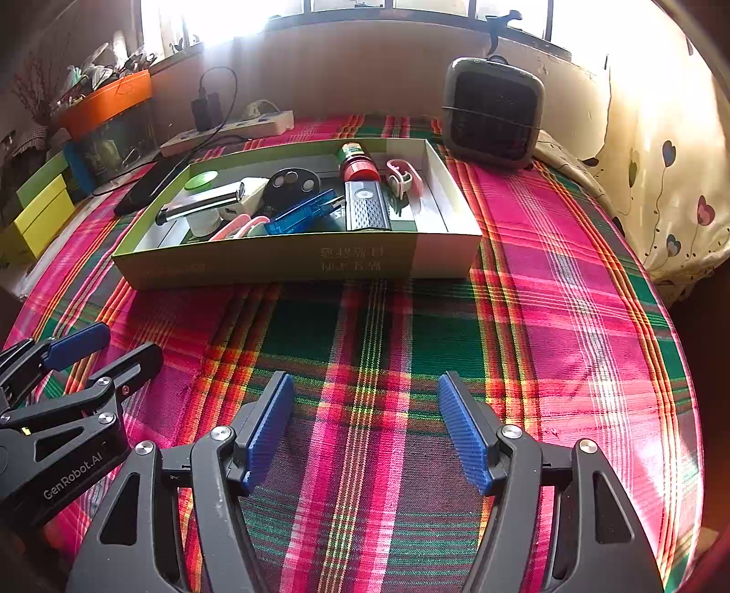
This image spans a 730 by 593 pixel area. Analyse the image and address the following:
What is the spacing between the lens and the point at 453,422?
0.094m

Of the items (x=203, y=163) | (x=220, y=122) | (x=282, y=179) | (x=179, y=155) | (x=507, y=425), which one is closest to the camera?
(x=507, y=425)

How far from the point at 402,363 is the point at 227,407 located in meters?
0.087

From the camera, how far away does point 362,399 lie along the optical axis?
0.121 m

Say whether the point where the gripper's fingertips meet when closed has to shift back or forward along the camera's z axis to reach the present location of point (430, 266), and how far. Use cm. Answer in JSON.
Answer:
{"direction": "forward", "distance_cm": 2.8}

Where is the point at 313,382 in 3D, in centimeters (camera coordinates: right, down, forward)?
(-2.3, 3.6, 12.6)

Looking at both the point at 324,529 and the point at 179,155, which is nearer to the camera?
the point at 324,529

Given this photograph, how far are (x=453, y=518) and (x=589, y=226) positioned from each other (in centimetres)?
30.0

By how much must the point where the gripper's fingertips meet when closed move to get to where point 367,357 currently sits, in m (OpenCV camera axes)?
(0.001, -0.012, 0.005)

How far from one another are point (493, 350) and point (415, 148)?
19.9 centimetres

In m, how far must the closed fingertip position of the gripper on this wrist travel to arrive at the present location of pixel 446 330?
0.051

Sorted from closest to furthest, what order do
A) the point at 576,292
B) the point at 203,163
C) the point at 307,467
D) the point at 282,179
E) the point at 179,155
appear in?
the point at 307,467 < the point at 576,292 < the point at 282,179 < the point at 203,163 < the point at 179,155

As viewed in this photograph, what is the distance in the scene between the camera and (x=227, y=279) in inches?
6.25

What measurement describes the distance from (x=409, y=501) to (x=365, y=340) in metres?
0.080

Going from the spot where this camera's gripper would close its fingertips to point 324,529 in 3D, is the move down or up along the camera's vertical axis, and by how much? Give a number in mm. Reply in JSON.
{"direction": "down", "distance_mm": 52}

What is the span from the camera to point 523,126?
9.01 inches

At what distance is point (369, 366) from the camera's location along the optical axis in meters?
0.132

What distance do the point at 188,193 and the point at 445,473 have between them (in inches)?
10.61

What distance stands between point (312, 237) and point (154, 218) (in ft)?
0.537

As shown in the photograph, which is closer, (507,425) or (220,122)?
(507,425)

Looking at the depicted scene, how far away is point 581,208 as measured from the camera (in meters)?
0.244

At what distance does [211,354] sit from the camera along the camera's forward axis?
134 mm

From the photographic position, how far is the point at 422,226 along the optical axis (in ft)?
0.641

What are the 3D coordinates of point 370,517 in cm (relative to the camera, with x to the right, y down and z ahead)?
(0.3, 8.4, 8.8)

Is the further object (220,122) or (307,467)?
(220,122)

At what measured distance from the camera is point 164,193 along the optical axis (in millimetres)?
191

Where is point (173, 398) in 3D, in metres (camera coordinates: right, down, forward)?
(-0.100, 0.048, 0.117)
